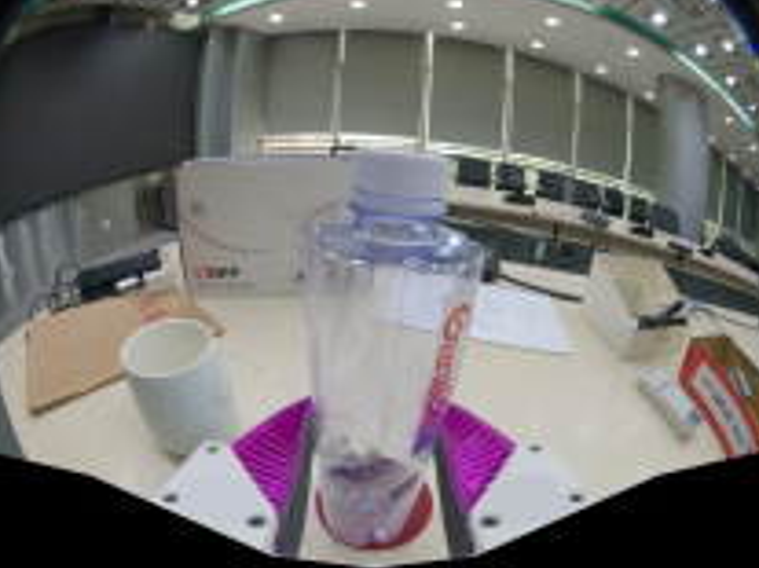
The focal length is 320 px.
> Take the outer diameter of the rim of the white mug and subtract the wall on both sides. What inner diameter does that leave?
7.8 cm
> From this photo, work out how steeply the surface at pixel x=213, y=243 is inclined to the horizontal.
89°
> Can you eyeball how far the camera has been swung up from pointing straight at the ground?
66°
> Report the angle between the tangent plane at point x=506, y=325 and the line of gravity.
89°
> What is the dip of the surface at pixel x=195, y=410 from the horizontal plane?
86°
